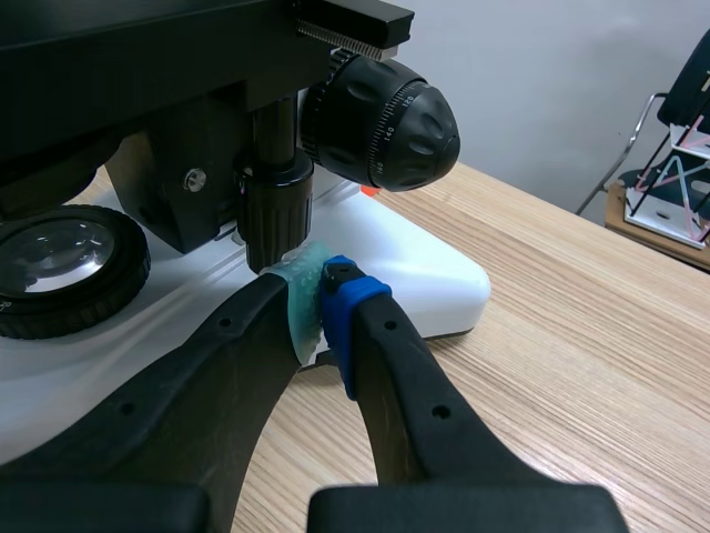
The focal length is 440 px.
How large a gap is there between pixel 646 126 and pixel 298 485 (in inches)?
44.65

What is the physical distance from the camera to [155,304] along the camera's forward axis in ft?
0.564

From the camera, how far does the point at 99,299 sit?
0.510ft

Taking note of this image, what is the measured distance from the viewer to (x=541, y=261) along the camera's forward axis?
333mm

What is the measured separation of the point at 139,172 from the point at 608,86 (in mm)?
1214

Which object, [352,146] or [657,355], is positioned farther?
[657,355]

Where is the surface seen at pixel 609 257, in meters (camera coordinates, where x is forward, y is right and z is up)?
(0.347, 0.200, 0.006)

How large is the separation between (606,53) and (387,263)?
3.645 feet

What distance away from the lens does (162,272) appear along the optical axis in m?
0.182

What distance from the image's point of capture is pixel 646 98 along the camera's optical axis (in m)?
1.052

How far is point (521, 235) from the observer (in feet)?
1.156

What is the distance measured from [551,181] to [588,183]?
9.8 centimetres

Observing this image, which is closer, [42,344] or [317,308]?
[317,308]

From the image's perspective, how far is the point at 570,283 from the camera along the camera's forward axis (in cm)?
31.9

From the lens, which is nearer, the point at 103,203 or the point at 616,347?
the point at 103,203

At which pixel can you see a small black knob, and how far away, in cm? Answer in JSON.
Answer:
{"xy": [272, 217], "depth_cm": 14.7}

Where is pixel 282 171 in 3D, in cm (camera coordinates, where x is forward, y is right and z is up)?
(14.1, -2.6, 3.0)

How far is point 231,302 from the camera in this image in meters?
0.098
